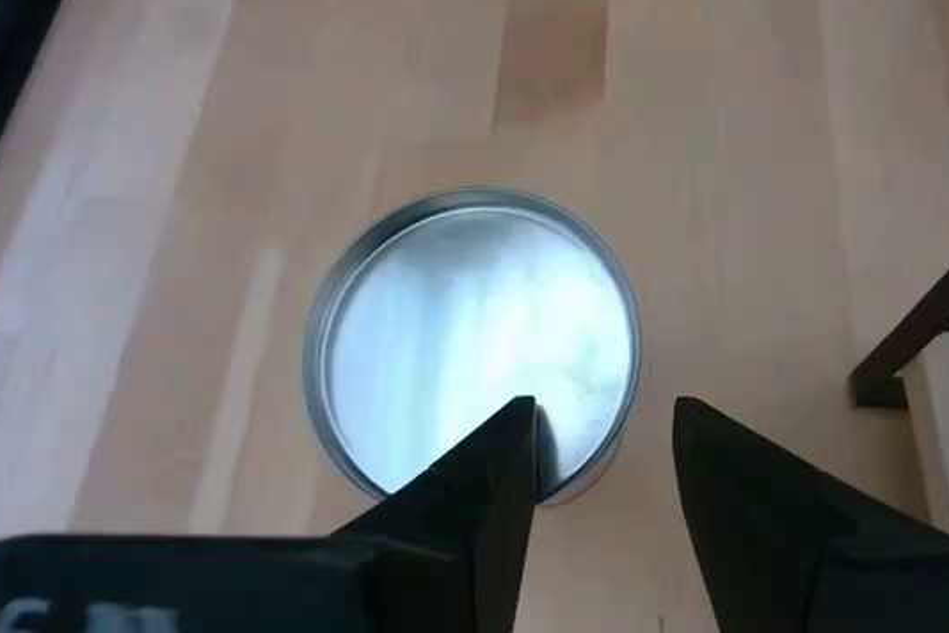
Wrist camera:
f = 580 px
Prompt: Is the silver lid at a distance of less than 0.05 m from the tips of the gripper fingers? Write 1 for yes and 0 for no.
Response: 1

